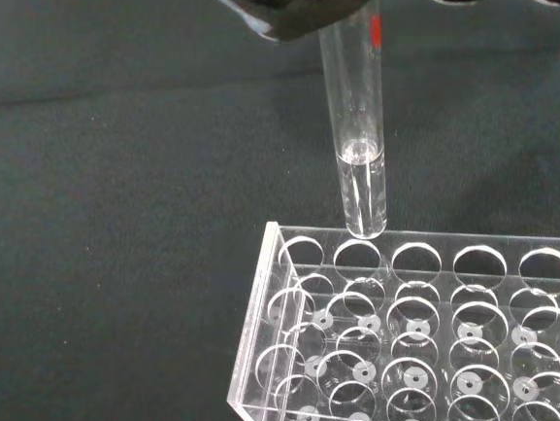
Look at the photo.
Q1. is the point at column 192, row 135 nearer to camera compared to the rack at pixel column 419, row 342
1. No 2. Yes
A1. 1

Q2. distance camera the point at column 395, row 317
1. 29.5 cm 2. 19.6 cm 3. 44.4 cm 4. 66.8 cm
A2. 1

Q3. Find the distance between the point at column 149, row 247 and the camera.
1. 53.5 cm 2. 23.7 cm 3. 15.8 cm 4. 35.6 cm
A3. 4

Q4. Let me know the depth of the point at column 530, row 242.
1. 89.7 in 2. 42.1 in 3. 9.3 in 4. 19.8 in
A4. 3

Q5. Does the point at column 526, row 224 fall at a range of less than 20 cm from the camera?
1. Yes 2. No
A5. 2

